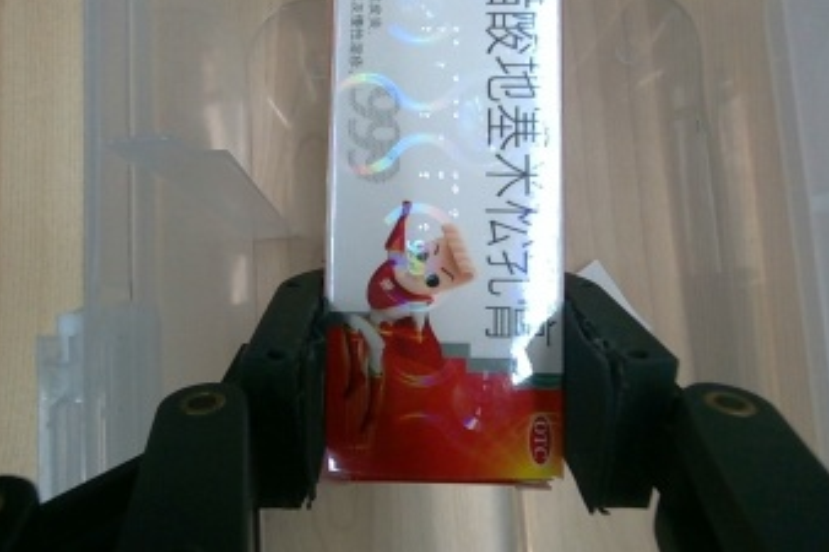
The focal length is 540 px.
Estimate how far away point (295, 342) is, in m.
0.076
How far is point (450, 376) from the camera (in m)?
0.088
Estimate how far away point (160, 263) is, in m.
0.194
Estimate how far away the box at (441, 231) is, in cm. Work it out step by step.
Physical size ~ 3.9 cm
Edge pixels: (329, 231), (560, 231)
Apparent size = 560 - 329 = 231 px
Distance = focal length * physical size / apparent size = 540 * 3.9 / 231 = 9.1 cm
